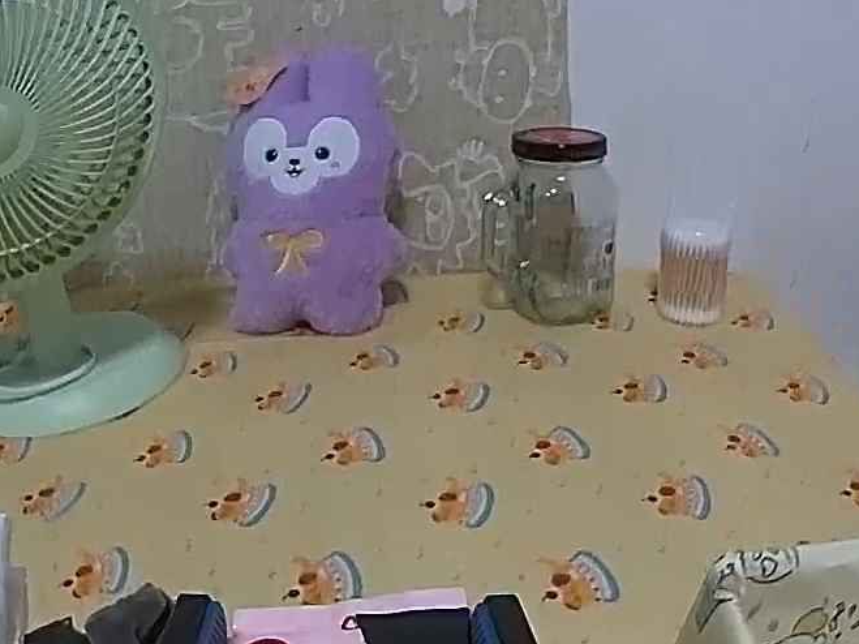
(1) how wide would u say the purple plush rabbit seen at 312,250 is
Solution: Around 4.7 inches.
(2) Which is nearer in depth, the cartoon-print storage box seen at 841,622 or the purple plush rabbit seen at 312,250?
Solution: The cartoon-print storage box.
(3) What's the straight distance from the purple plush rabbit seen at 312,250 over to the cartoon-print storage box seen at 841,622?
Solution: Around 17.9 inches.
